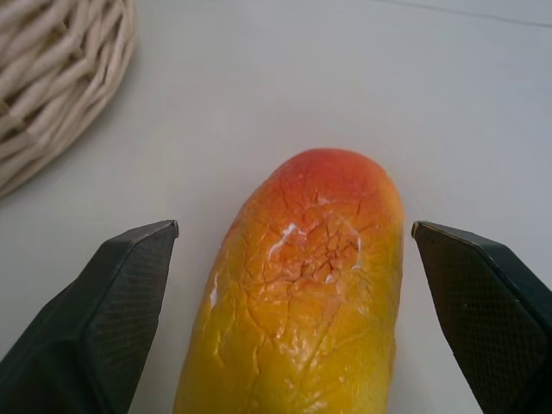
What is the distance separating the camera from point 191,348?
78 millimetres

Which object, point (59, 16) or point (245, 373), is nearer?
point (245, 373)

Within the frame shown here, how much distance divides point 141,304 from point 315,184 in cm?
5.1

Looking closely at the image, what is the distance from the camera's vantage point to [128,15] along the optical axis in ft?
0.506

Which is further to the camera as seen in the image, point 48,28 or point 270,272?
point 48,28

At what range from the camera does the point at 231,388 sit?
67 millimetres

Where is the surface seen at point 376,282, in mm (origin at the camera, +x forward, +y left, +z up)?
(81, -25, -18)

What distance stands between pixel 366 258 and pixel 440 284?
0.062ft

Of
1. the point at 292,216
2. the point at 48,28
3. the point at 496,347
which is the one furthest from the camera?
the point at 48,28

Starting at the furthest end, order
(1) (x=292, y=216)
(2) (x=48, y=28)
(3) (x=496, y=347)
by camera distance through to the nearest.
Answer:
(2) (x=48, y=28) > (1) (x=292, y=216) > (3) (x=496, y=347)

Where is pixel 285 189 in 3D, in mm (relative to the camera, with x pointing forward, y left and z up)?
(91, -4, 5)

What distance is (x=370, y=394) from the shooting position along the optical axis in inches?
2.79

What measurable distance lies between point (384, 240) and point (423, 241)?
0.49 inches

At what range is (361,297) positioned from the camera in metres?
0.077

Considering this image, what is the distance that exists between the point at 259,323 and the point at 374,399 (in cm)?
3.0

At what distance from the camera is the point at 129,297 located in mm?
68

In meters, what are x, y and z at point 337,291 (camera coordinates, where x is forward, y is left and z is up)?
(0.076, -0.015, -0.019)

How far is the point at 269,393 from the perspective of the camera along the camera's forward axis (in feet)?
0.211

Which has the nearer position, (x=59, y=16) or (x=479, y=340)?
(x=479, y=340)

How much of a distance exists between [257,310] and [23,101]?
106 millimetres

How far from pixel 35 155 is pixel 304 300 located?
11.5cm

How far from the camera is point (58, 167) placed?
14.3 centimetres

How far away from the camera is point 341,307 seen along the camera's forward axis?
2.91 inches
